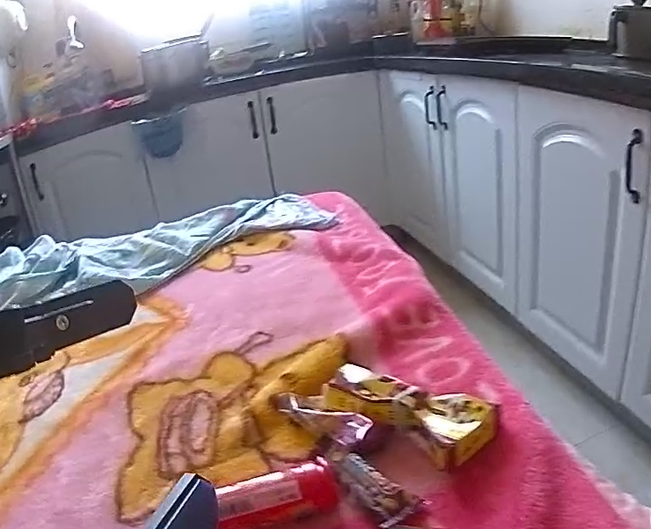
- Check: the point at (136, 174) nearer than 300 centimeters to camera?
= Yes.
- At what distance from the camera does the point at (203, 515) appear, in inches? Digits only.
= 4.0
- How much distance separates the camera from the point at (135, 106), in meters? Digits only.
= 1.665
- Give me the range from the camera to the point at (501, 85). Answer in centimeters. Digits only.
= 112.6
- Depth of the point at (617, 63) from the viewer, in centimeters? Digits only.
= 100.1
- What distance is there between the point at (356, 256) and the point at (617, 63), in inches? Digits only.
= 32.3
